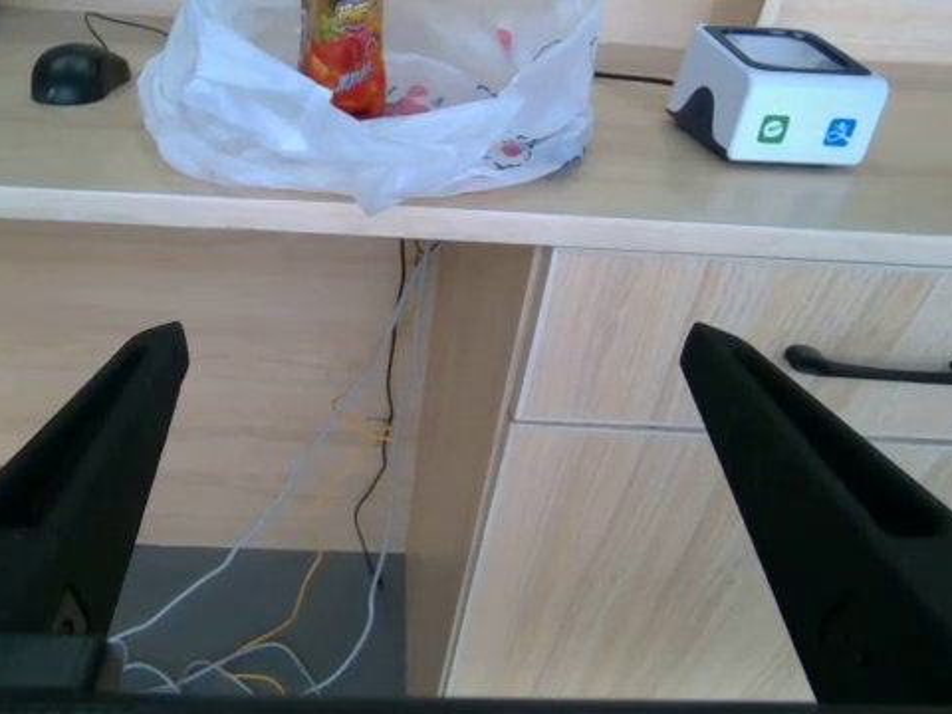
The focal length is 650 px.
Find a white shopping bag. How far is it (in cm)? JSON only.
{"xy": [482, 129], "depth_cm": 31.0}
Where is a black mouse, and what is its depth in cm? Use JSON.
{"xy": [82, 72], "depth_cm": 47.6}
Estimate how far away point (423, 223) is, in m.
0.35
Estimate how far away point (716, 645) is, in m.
0.64
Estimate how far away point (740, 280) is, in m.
0.38
